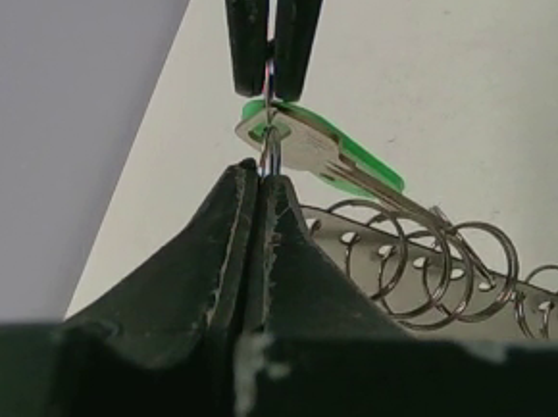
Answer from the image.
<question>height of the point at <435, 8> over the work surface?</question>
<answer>approx. 0.000 m</answer>
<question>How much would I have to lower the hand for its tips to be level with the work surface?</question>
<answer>approx. 0.260 m</answer>
